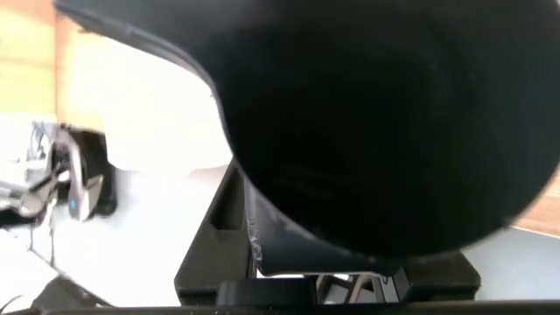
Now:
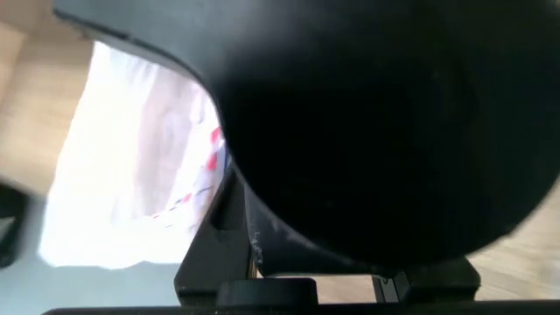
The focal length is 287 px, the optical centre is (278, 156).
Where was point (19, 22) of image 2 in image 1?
out of view
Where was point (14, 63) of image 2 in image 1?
[59, 23]
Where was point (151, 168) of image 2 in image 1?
[191, 81]
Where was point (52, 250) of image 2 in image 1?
[123, 157]
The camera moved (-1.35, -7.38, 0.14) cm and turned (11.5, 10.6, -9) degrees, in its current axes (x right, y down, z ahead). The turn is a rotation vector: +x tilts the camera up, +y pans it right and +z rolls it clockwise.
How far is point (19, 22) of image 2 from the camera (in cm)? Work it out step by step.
Same point in image 1: out of view, so can't triangulate
Estimated depth ~ 65.6 cm
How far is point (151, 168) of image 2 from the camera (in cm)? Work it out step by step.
Same point in image 1: (191, 81)
Lens distortion: small
Without the rotation = (191, 81) rotated by (-11.5, -10.6, 9) degrees = (143, 120)
Shift in y = 120 - 168 = -48 px
Pixels from centre = 120 - 156 = -36 px
Depth = (focal length * move down - pixels from centre * move ahead) / shift = (287 * (-7.38) - (-36) * 0.14) / (-48) = (-2118.06 - (-5.04)) / (-48) = -2113.02 / (-48) = 44.0 cm
